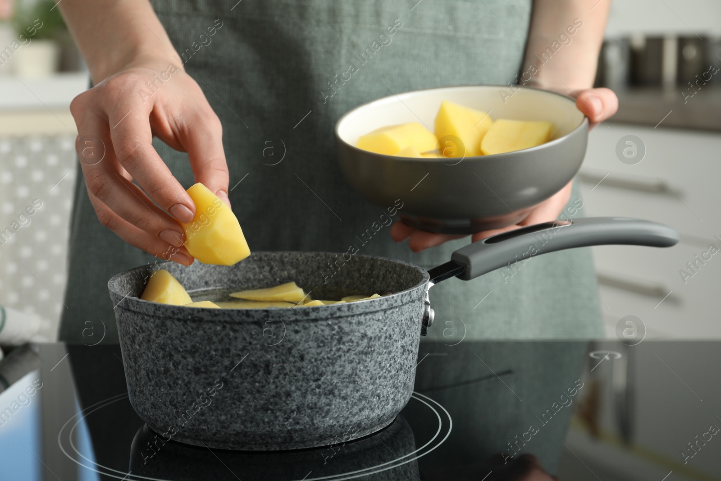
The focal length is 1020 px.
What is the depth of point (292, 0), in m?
0.842
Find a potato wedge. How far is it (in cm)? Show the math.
Position in the image: (274, 293)
Edge pixels: (230, 295), (305, 292)
Size in pixels = √((305 − 230)² + (295 − 292)²) = 75 px
Physical size ≈ 4.7 cm
Distance from the camera = focal length × physical size / size in pixels = 1020 × 4.7 / 75 = 63.9 cm
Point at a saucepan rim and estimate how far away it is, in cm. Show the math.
Position in the image: (276, 311)
Edge pixels: (114, 303), (425, 290)
Size in pixels = √((425 − 114)² + (303 − 290)²) = 311 px
Physical size ≈ 16.3 cm
Distance from the camera = focal length × physical size / size in pixels = 1020 × 16.3 / 311 = 53.5 cm
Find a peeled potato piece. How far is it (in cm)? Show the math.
Position in the image: (213, 230)
Edge pixels: (193, 185), (229, 264)
Size in pixels = √((229 − 193)² + (264 − 185)²) = 87 px
Physical size ≈ 5.1 cm
Distance from the camera = focal length × physical size / size in pixels = 1020 × 5.1 / 87 = 59.8 cm
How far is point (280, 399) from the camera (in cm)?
53.8
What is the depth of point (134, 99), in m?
0.625
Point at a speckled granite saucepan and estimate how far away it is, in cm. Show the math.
Position in the image: (307, 343)
Edge pixels: (130, 391), (675, 235)
Size in pixels = √((675 − 130)² + (391 − 235)²) = 567 px
Physical size ≈ 30.6 cm
Distance from the camera = focal length × physical size / size in pixels = 1020 × 30.6 / 567 = 55.0 cm
